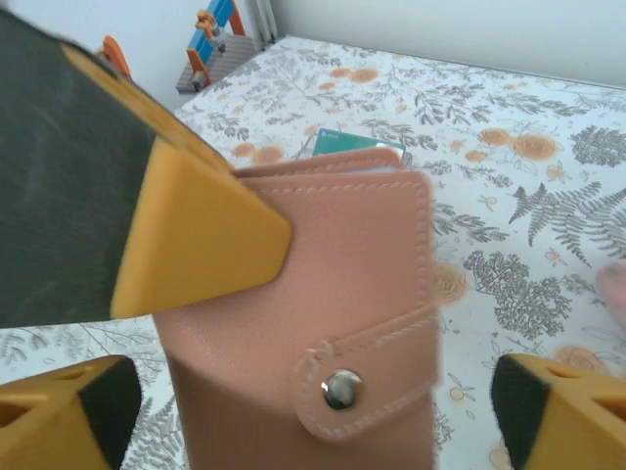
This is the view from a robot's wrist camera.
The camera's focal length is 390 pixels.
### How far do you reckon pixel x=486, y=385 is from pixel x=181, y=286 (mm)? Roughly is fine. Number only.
244

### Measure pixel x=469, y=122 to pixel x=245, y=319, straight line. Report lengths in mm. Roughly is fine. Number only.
420

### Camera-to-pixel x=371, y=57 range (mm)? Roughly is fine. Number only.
587

